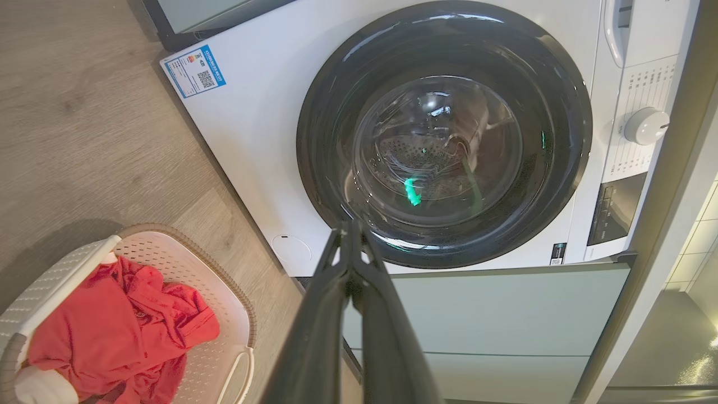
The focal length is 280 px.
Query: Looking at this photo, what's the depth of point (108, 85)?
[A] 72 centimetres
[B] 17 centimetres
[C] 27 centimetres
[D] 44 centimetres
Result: D
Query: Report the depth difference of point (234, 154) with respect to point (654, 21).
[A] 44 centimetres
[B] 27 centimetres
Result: B
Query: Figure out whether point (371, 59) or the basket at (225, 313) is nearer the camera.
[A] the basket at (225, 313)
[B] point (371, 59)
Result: B
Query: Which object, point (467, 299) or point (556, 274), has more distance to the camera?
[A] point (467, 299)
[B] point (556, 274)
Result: A
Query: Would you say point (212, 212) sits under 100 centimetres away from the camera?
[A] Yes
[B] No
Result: A
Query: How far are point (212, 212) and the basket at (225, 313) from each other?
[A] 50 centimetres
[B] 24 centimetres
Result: B
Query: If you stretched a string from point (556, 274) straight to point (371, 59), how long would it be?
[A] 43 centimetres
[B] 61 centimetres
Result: B
